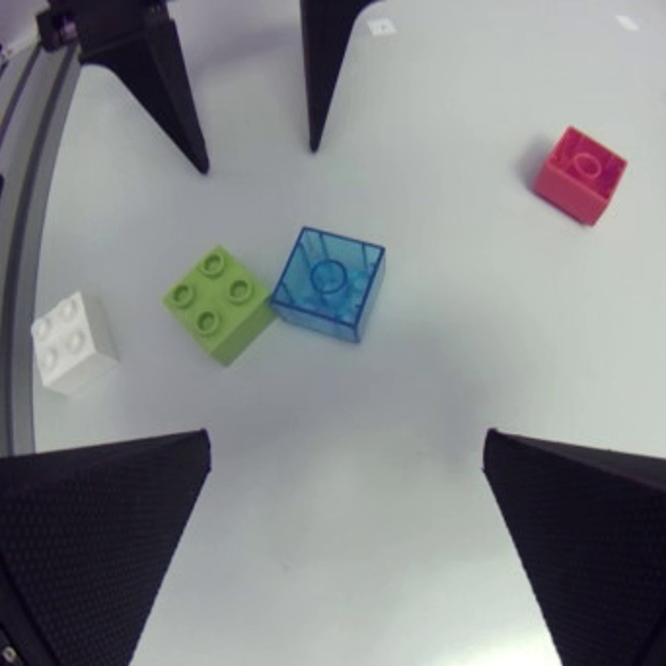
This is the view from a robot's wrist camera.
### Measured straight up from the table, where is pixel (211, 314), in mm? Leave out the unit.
20

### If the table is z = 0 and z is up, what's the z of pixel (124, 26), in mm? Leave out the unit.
86

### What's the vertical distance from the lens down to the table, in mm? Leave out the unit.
159

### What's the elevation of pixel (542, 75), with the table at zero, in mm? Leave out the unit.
0

